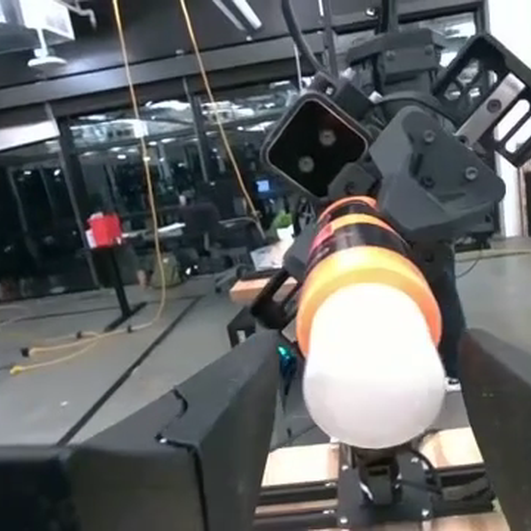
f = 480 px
How far into the scene is the white cap, counting from the camera (cm)? Round it.
=> 9 cm
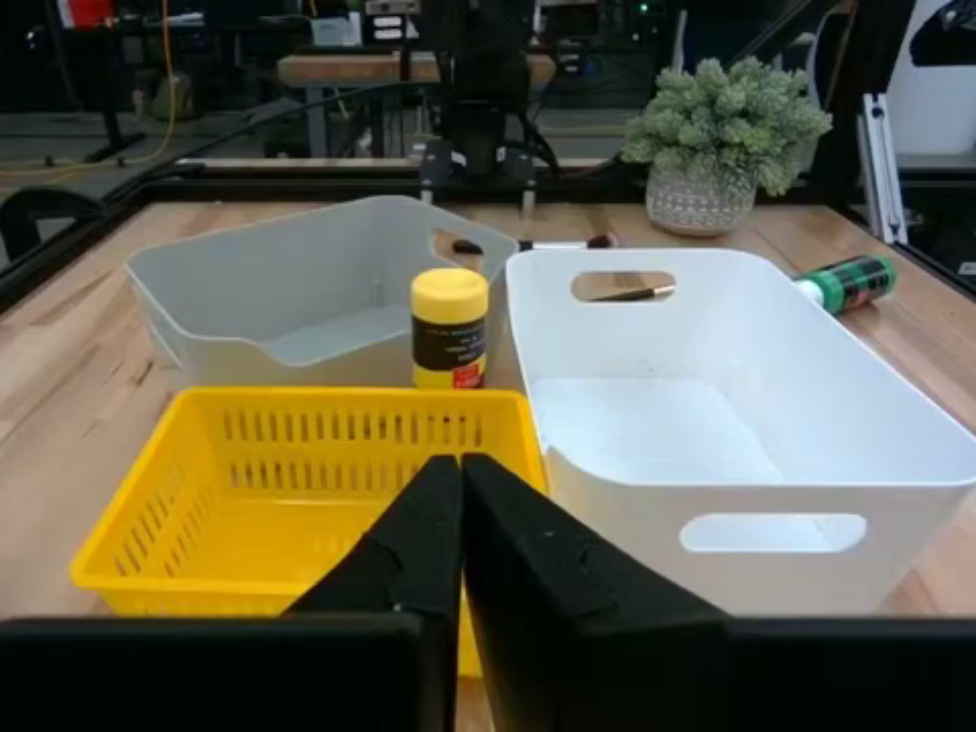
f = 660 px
How far into the scene is the yellow bottle, counting from the camera (cm)? Round it.
=> 28 cm
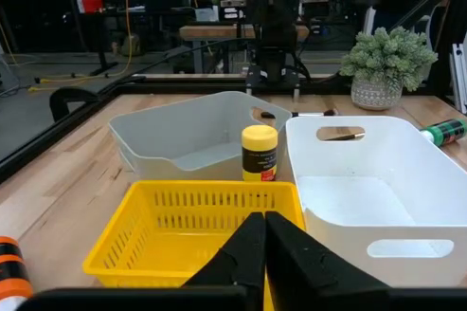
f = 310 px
How far into the scene is the yellow bottle, counting from the camera (cm)? Round it.
=> 28 cm
